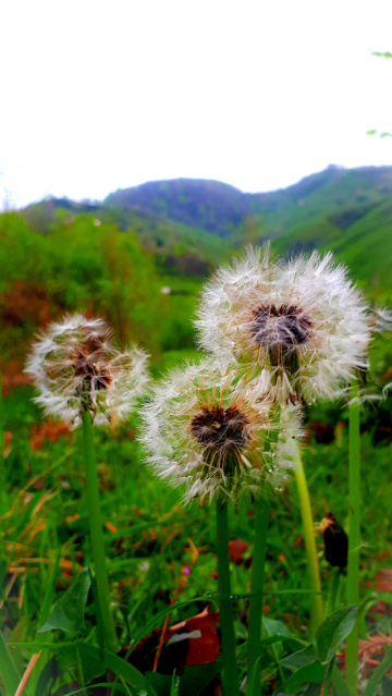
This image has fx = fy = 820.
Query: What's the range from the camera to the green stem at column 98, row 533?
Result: around 0.312 m
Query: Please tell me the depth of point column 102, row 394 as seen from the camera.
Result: around 0.328 m
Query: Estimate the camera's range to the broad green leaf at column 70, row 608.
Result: around 0.316 m
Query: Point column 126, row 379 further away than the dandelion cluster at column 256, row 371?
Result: yes
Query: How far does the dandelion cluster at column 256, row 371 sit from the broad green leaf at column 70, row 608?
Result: around 0.119 m
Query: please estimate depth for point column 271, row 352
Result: around 0.277 m
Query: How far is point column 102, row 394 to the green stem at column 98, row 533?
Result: around 0.054 m
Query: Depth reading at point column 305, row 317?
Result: around 0.284 m
